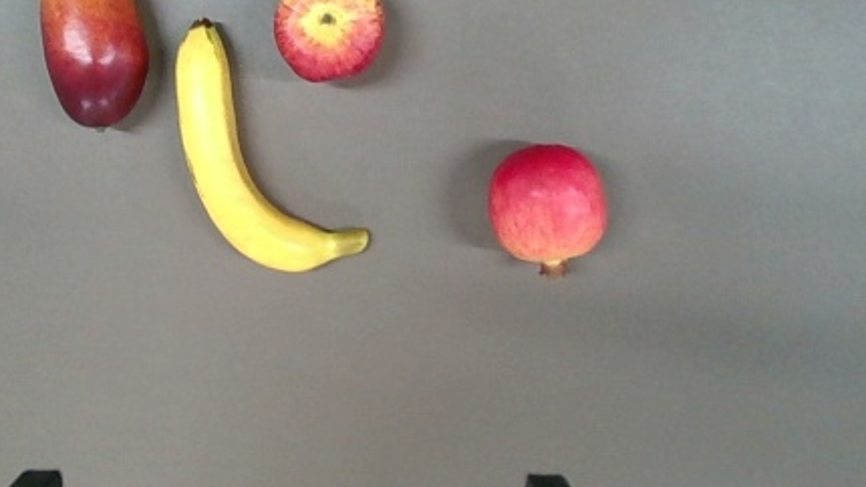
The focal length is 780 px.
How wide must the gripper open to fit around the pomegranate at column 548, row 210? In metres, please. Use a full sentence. The pomegranate at column 548, row 210 is roughly 0.078 metres across.
